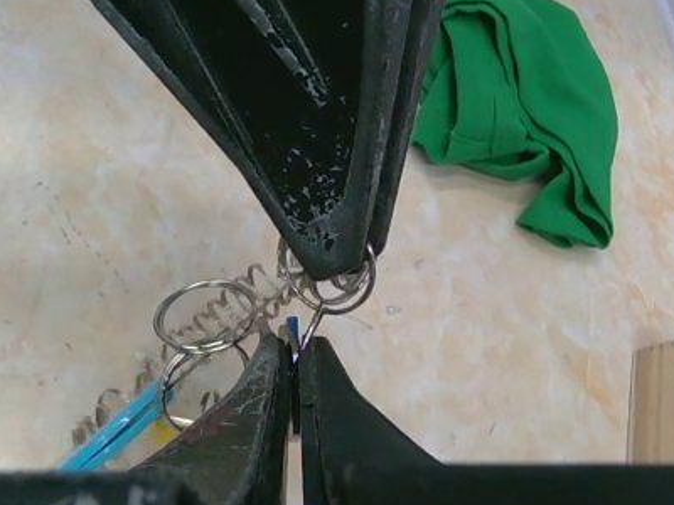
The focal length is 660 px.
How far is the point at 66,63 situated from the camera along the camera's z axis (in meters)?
0.340

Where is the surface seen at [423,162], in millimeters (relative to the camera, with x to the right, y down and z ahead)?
(56, -59, 433)

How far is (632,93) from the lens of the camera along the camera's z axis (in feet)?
1.902

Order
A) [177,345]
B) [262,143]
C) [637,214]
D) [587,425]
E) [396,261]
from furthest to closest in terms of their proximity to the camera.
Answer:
[637,214], [587,425], [396,261], [177,345], [262,143]

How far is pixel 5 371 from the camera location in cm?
27.7

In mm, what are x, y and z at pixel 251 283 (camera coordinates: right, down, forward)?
(-44, 16, 340)

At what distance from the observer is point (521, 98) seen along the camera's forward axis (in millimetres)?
441

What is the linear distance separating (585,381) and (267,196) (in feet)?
1.198

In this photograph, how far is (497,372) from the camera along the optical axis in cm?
40.3

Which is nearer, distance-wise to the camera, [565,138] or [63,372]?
[63,372]

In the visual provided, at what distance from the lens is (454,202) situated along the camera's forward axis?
0.434m

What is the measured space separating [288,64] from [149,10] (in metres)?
0.029

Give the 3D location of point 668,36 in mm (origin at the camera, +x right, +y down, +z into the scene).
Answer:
(320, -210, 645)

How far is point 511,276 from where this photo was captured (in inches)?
17.16

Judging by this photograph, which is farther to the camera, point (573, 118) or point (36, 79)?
point (573, 118)

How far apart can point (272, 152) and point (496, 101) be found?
31.6cm

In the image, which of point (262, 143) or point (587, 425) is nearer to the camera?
point (262, 143)

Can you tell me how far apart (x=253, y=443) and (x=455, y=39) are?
37.8 centimetres

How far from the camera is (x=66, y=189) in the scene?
1.040ft

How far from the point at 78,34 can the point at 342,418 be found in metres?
0.322

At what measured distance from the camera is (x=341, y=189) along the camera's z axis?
0.122 metres

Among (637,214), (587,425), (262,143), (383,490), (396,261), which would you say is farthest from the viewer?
(637,214)

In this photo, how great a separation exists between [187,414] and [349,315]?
106 millimetres
